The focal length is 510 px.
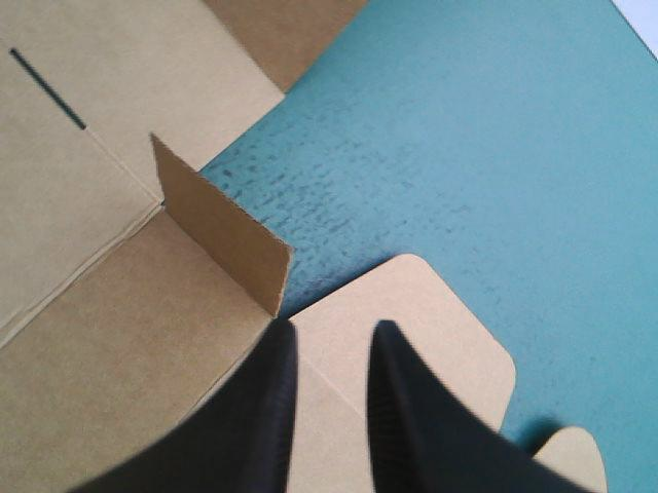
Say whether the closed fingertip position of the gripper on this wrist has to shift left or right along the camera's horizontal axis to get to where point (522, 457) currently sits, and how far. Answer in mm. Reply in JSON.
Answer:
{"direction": "right", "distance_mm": 25}

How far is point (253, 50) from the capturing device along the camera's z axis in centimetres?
33.4

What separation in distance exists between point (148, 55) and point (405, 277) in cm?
21.6

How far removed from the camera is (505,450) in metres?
0.070

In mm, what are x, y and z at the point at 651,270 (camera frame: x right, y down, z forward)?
(246, 36, 390)

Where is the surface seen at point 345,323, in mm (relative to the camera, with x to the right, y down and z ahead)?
(12, 65, 327)

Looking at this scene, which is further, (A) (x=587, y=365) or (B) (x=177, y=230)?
(A) (x=587, y=365)

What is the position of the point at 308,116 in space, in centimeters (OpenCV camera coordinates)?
(-1.2, -7.1, 33.8)

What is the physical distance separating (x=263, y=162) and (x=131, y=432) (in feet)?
0.578

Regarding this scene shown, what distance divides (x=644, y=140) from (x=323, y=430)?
1.076ft

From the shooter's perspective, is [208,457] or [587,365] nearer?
[208,457]

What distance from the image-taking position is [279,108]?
334mm

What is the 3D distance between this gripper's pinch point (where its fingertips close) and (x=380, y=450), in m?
0.028

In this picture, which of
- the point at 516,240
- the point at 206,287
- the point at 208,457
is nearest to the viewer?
the point at 208,457

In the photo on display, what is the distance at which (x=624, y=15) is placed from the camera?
16.58 inches

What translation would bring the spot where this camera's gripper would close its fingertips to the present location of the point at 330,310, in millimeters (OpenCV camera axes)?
(0, 24, 203)

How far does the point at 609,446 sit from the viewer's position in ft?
1.194

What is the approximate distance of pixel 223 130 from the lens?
1.055 ft

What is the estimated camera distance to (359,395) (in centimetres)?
32.4

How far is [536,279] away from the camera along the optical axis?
365 mm

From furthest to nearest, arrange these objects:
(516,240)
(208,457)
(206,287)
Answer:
(516,240) > (206,287) > (208,457)

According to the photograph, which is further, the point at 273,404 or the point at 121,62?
the point at 121,62

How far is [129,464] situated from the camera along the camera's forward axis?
0.064 metres

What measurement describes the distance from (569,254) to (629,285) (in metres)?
0.056

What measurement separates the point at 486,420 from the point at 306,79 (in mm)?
259

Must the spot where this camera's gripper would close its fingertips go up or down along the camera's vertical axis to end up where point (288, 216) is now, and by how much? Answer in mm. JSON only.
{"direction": "up", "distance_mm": 36}

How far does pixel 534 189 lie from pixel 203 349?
0.256 metres
